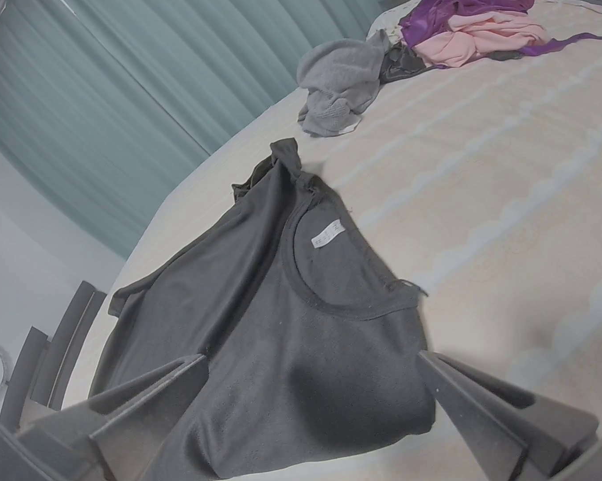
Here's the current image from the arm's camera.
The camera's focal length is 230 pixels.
point <273, 130> depth: 25 inches.
point <318, 435> to point <487, 300> straight line: 5 inches.
camera range to point <309, 435>: 4 inches.
